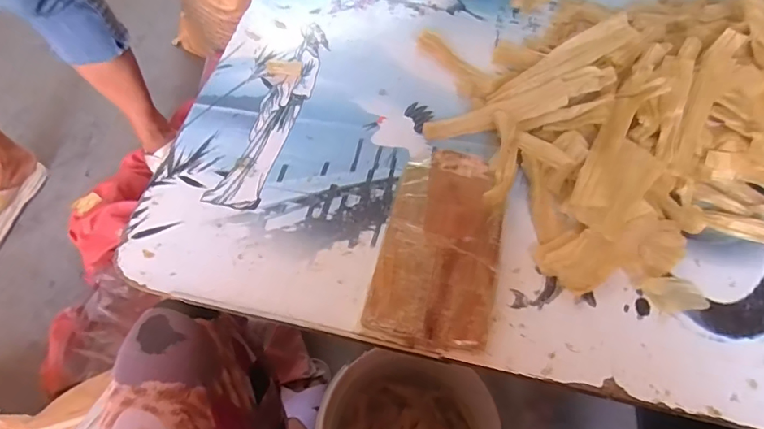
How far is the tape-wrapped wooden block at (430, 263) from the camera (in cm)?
32.9
